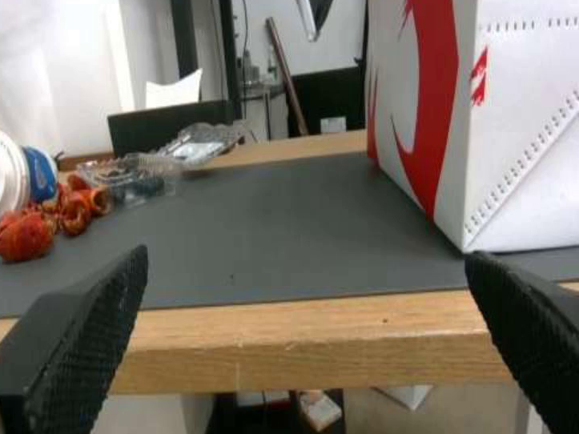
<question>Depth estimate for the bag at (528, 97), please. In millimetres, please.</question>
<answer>Somewhere near 220mm.</answer>
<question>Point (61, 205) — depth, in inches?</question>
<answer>Point (61, 205) sits about 16.4in away.</answer>
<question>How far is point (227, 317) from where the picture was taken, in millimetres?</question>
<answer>Estimated at 223mm.</answer>
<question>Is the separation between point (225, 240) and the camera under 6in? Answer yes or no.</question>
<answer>no</answer>
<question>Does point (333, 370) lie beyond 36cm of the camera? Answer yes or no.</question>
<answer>no</answer>
